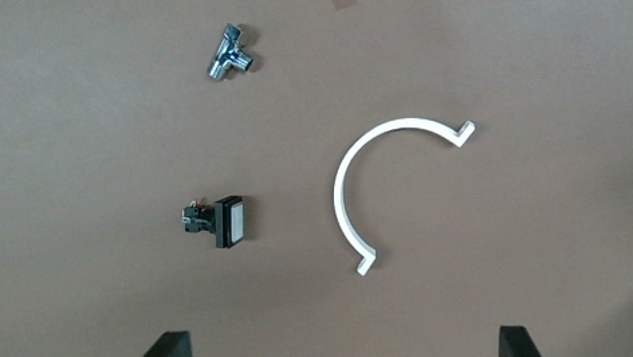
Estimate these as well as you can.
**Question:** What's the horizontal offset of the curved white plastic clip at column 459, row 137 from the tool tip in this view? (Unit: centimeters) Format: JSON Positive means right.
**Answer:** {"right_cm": 9.0}

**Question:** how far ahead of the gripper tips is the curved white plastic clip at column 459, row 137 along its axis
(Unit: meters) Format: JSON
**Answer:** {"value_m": 0.378}

